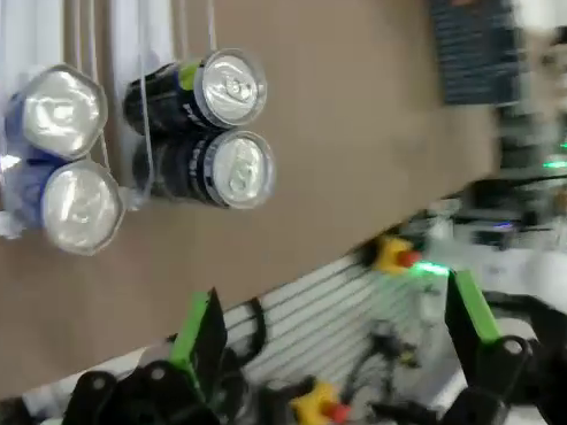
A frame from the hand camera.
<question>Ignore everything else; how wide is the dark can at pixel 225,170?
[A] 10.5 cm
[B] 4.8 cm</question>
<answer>[B]</answer>
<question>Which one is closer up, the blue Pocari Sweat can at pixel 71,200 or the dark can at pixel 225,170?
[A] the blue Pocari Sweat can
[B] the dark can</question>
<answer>[A]</answer>
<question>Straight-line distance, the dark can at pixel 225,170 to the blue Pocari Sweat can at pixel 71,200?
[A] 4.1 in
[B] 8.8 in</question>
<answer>[A]</answer>
